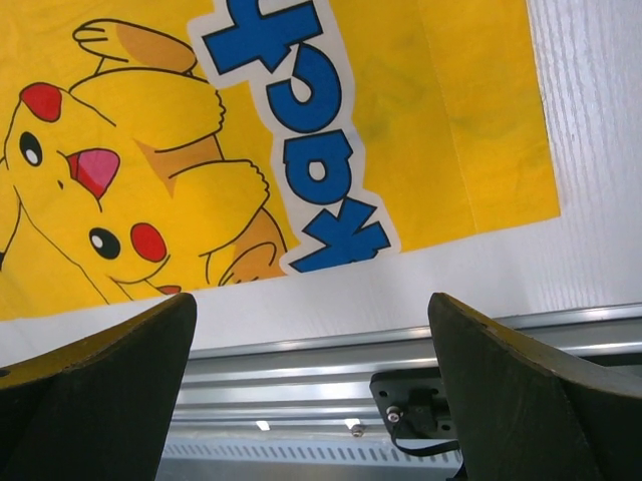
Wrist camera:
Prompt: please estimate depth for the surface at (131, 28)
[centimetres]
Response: approximately 22.7 centimetres

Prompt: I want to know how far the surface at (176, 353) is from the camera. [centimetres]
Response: approximately 12.7 centimetres

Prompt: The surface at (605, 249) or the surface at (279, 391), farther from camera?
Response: the surface at (279, 391)

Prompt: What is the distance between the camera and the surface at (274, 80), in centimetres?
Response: approximately 22.2 centimetres

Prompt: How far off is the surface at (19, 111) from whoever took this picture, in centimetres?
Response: approximately 28.0 centimetres

